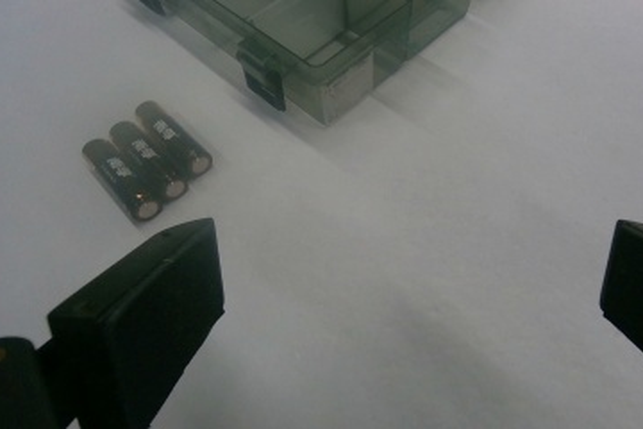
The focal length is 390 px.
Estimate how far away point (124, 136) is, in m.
0.19
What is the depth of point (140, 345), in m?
0.06
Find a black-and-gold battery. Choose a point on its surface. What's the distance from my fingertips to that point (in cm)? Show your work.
Where the fingertips would meet: pixel (403, 236), depth ≈ 11.2 cm
Black-and-gold battery: pixel (193, 159), depth ≈ 18.4 cm
Forward = object depth - fingertip depth = 18.4 - 11.2 = 7.2 cm
Right of the fingertips ≈ -9.4 cm
Down from the fingertips ≈ -3.2 cm
Distance = √(forward² + right² + down²) = √(7.2² + (-9.4)² + (-3.2)²) = 12.3 cm
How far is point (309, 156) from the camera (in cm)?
19.8
